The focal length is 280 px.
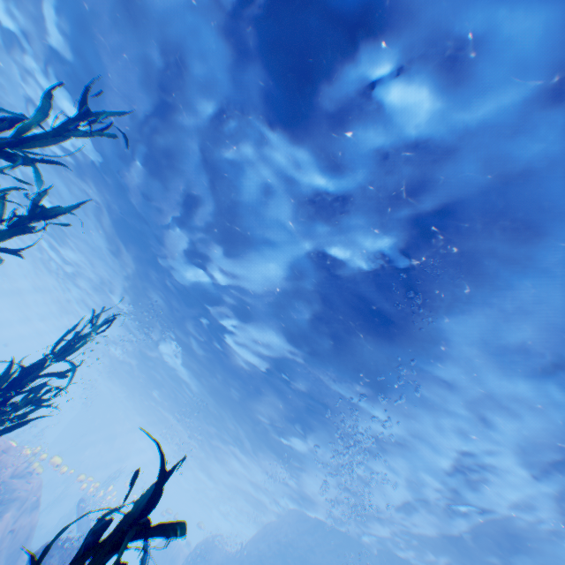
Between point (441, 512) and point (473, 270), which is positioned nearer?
point (473, 270)

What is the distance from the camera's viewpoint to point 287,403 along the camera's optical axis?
1455cm

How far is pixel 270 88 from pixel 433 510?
1725 cm

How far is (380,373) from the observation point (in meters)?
9.84

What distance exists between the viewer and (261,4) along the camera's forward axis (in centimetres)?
607

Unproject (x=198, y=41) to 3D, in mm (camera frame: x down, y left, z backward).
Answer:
(-6186, 2160, -7238)

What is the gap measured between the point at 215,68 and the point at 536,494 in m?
15.7

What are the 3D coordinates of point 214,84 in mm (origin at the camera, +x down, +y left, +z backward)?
(-5344, 1845, -7617)

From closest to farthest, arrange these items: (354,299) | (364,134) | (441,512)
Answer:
(364,134)
(354,299)
(441,512)

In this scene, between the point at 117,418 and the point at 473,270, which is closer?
the point at 473,270

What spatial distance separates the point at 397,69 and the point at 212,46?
15.4 feet

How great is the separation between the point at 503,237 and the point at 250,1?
743 centimetres

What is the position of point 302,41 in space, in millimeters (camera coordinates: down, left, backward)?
(-5138, -423, -6012)

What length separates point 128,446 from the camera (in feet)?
153

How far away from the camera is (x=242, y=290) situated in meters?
11.7

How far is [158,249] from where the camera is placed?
44.6ft

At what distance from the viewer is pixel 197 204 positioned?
10445 mm

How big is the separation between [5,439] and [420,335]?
19.2 m

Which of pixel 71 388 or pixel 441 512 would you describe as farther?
pixel 71 388

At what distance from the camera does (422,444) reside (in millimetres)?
10578

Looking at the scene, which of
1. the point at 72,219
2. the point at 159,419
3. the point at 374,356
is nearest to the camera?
the point at 374,356

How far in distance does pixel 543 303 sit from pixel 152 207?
13230 mm

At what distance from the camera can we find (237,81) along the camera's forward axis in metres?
7.22
